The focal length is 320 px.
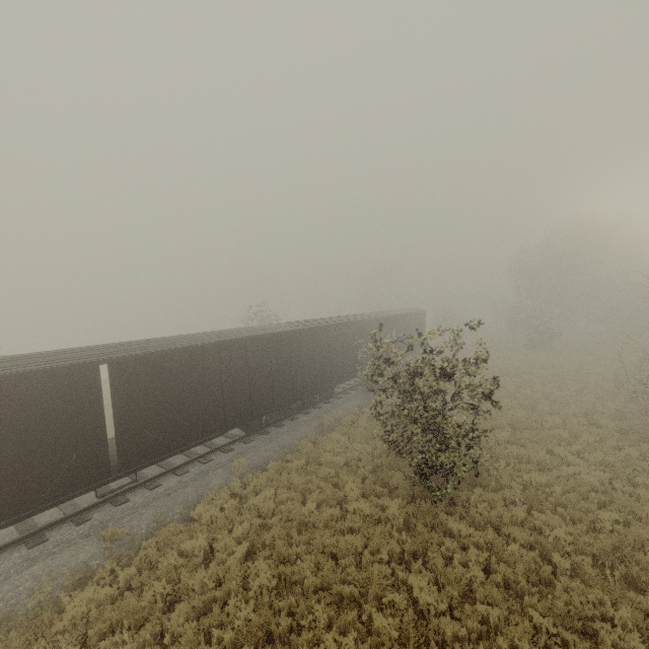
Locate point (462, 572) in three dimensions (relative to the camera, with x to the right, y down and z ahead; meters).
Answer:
(3.05, 5.47, 7.16)

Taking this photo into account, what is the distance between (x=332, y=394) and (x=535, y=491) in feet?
38.6

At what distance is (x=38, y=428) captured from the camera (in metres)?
8.30

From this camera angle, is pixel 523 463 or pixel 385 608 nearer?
pixel 385 608

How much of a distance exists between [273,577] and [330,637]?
2.08 meters

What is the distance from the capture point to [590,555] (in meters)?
7.82

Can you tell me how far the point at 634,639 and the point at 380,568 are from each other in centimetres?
447

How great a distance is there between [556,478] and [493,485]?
2205mm

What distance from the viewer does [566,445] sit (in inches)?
513

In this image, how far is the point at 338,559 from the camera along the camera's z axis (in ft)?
27.8

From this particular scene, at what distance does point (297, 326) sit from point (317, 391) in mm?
3787

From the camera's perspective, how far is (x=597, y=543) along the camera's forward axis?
7.98 meters

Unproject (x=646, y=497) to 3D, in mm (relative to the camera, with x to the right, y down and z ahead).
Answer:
(9457, 5078, 9531)

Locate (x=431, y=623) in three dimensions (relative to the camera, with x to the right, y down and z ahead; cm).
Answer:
(207, 578, 628)

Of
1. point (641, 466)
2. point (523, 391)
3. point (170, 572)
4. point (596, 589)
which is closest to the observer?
point (596, 589)

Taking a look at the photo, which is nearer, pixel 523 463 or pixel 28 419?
pixel 28 419

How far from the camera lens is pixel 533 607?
21.8 ft

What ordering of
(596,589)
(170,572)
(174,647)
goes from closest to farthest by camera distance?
(174,647) → (596,589) → (170,572)

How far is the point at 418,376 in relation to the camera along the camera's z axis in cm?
1005

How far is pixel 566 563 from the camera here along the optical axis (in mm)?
7410

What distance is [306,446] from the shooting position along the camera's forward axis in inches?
550

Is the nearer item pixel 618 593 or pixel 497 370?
pixel 618 593
